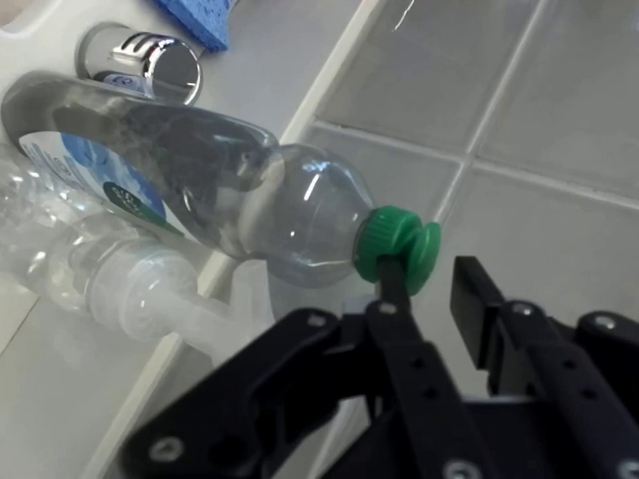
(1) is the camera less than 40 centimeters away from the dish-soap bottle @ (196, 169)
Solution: yes
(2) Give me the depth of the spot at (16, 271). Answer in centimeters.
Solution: 23.4
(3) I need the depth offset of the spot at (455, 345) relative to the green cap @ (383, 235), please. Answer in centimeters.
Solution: 5.4
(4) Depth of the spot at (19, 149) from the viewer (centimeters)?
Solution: 25.1
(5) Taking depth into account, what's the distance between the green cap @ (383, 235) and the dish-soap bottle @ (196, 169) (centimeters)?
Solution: 7.3
